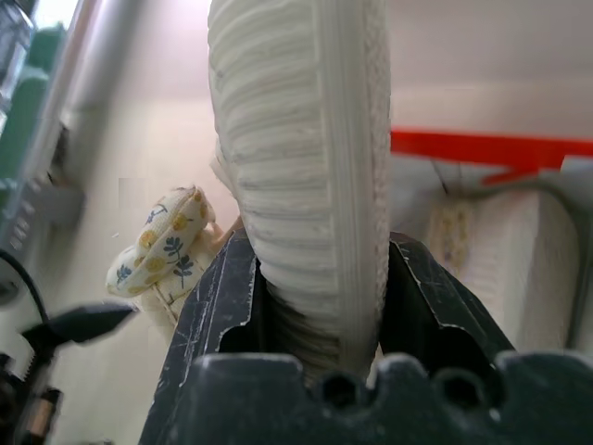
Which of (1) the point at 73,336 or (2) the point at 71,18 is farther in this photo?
(2) the point at 71,18

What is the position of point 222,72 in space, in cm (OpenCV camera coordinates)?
(-1.2, -2.5, 6.1)

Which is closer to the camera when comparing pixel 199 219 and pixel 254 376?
pixel 254 376

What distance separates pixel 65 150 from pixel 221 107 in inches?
18.04

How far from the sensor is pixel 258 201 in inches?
2.38

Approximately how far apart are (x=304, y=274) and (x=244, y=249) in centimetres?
1.7

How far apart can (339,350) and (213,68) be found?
54 millimetres

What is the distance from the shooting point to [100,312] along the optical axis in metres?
0.22

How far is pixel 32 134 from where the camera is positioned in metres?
0.37

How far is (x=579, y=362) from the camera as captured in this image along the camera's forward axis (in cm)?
5.8

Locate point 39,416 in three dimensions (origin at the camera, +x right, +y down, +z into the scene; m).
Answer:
(-0.140, 0.107, 0.199)

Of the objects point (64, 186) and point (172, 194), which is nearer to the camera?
point (172, 194)

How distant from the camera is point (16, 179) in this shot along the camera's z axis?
0.36 meters

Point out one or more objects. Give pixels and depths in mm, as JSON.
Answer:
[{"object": "ribbed sole", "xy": [306, 139], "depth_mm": 55}]

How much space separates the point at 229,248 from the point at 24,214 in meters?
0.39

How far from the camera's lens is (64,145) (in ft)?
1.44

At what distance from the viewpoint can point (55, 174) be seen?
405 mm

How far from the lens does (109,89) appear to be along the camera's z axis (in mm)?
416
